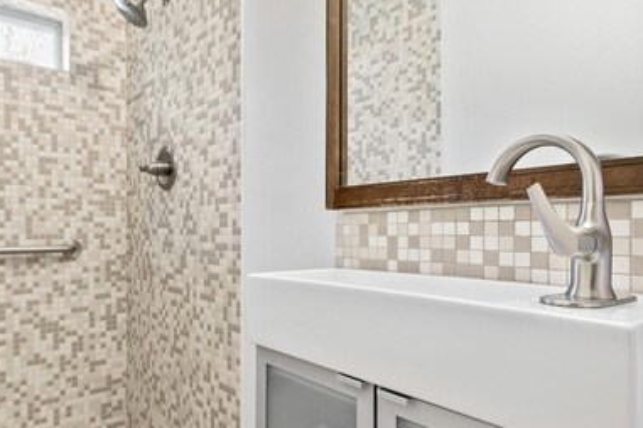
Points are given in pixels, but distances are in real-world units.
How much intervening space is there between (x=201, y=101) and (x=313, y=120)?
0.45 metres

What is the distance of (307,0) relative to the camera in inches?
52.1

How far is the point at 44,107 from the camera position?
1.74m

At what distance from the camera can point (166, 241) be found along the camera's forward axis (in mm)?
1695

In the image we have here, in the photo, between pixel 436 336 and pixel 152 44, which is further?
pixel 152 44

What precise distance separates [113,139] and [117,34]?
1.49 ft

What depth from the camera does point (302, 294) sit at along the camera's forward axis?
852 mm

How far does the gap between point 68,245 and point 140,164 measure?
44cm

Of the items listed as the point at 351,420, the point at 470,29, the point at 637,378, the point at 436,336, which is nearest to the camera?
the point at 637,378

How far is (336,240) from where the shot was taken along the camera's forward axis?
126 centimetres

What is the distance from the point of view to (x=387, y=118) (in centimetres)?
119

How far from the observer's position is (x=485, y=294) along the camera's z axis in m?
0.82

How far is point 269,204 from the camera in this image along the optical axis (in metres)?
1.32

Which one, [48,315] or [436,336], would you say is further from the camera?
[48,315]

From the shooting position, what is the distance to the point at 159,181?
169 cm

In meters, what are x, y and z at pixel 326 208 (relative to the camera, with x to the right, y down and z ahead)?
(0.00, -0.01, 1.26)

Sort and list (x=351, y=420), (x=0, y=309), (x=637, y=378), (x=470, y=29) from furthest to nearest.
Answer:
(x=0, y=309) → (x=470, y=29) → (x=351, y=420) → (x=637, y=378)

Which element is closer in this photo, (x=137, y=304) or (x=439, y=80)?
(x=439, y=80)

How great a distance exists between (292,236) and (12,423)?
53.8 inches

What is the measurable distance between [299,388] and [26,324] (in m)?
1.34

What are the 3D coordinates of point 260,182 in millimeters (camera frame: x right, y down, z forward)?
(-179, -86, 1321)

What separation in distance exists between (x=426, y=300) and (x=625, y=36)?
0.60m

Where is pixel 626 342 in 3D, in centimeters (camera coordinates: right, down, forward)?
(30, 13, 52)
